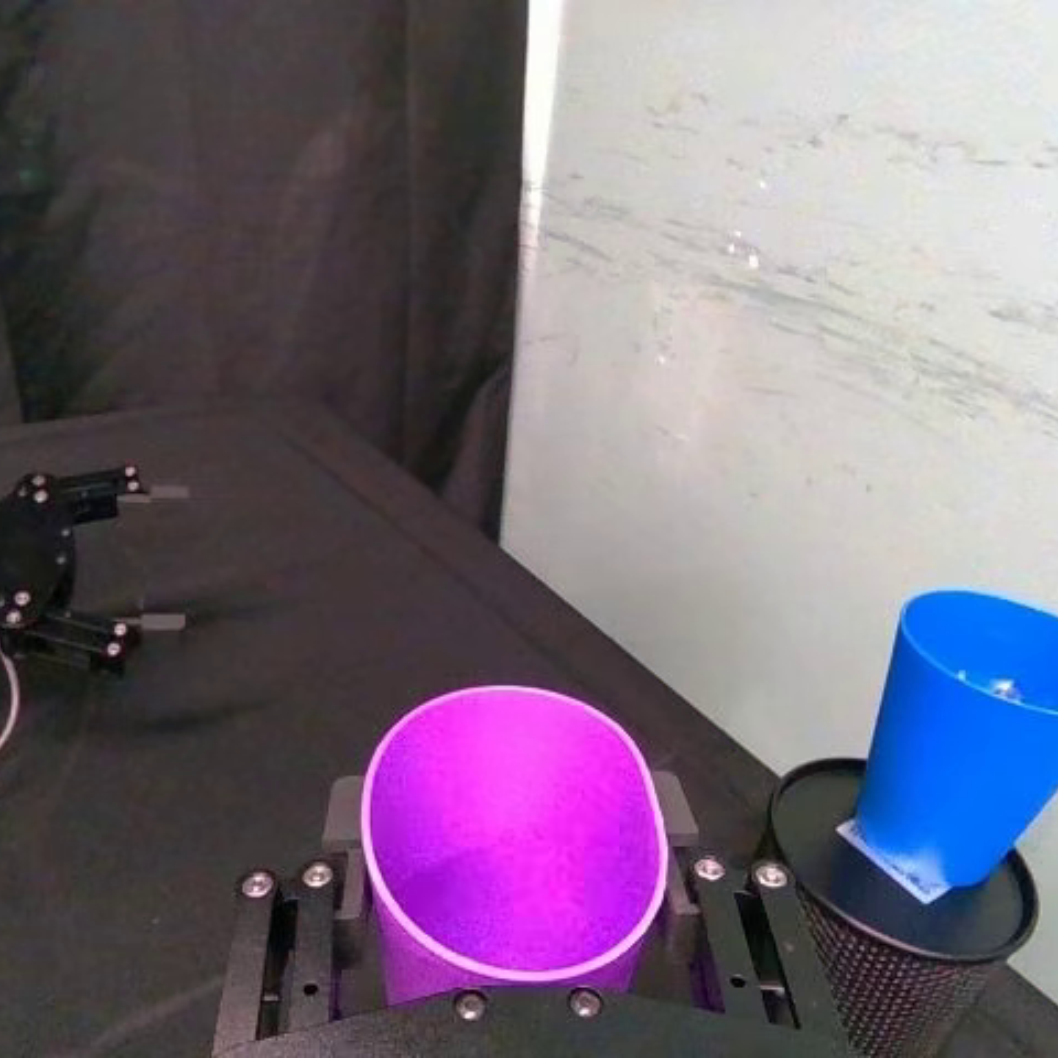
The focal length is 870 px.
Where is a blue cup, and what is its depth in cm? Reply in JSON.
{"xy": [1028, 726], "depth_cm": 23.9}
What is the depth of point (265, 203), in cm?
80.3
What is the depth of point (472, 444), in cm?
107.0
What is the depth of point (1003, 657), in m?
0.29
